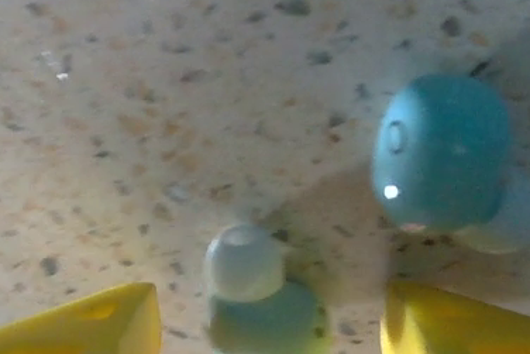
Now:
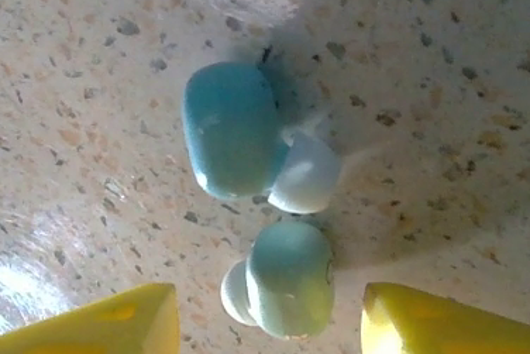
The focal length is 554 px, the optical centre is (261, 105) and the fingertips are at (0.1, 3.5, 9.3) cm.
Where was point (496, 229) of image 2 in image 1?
out of view
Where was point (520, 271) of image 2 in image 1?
out of view
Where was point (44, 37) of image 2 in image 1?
out of view
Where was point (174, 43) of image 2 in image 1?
[355, 35]
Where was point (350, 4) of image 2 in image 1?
out of view
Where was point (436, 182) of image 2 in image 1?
out of view
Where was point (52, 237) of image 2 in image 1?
[48, 242]
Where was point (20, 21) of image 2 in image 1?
out of view
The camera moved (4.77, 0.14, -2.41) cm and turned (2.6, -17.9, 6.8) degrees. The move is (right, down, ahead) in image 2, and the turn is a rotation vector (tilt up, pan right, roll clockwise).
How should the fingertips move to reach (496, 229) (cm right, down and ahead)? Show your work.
Same point in image 1: out of view, so can't triangulate
Depth by eye ≈ 8.1 cm
Right of the camera = (x − centre x) × depth ÷ focal length = (496 − 261) × 8.1 ÷ 554 = 3.4 cm
Down from the camera = (y − centre y) × depth ÷ focal length = (229 − 105) × 8.1 ÷ 554 = 1.8 cm
From the fingertips = (right, down, depth) − fingertips = (3.4, 1.8, 8.1) − (0.1, 3.5, 9.3) = (3.3, -1.7, -1.2) cm
Between the fingers? no
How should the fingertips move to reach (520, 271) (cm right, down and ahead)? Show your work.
Same point in image 1: out of view, so can't triangulate
Depth by eye ≈ 8.2 cm
Right of the camera = (x − centre x) × depth ÷ focal length = (520 − 261) × 8.2 ÷ 554 = 3.8 cm
Down from the camera = (y − centre y) × depth ÷ focal length = (271 − 105) × 8.2 ÷ 554 = 2.5 cm
From the fingertips = (right, down, depth) − fingertips = (3.8, 2.5, 8.2) − (0.1, 3.5, 9.3) = (3.7, -1.0, -1.1) cm
Between the fingers? maybe
